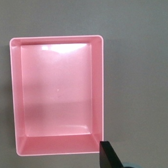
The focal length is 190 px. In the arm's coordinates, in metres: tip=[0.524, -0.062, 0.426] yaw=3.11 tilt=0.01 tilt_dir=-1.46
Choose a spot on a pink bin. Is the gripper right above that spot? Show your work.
Pink bin: pixel (55, 96)
Going straight down, the gripper lands at: (52, 81)
Gap right in the picture ~ 0.010 m
Gap up in the picture ~ -0.046 m
Picture right, in the arm's axes = (cos(yaw), sin(yaw)) = (cos(3.11), sin(3.11)) = (-1.000, 0.032)
Picture up, in the arm's axes = (-sin(yaw), cos(yaw)) = (-0.032, -1.000)
Move = gap right * picture right + gap up * picture up = 0.010 * (-1.000, 0.032) + (-0.046) * (-0.032, -1.000) = (-0.009, 0.046) m
Goal = tip + move = (0.524, -0.062) + (-0.009, 0.046) = (0.515, -0.016) m
Length of the move = sqrt((-0.009)**2 + 0.046**2) = 0.047 m
Lined up (within 0.02 m)? 0.047 >= 0.02, so no
